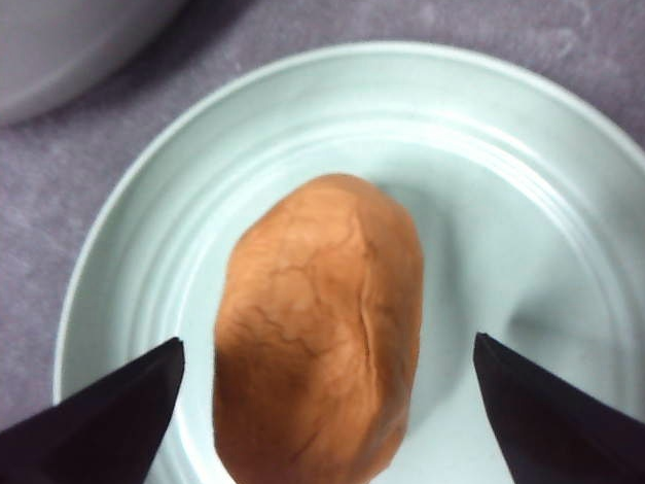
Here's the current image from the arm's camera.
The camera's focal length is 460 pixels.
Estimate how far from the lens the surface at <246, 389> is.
11.3 centimeters
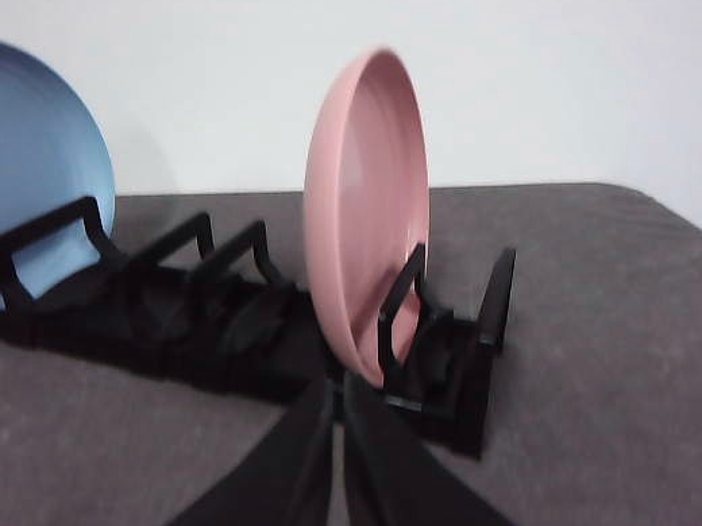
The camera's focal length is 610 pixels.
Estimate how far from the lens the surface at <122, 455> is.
33.8 centimeters
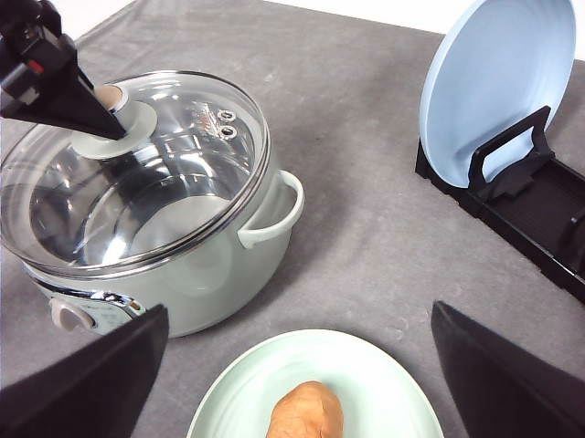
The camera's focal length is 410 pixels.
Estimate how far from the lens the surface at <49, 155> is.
40.1 centimeters
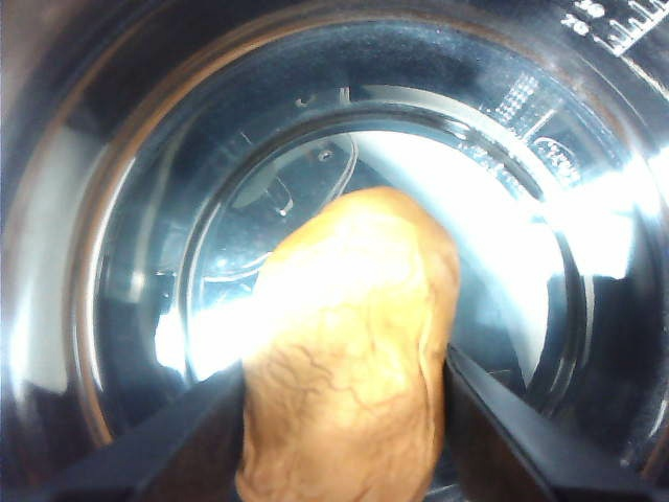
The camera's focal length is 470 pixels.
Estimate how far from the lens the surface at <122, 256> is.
15.4 centimeters
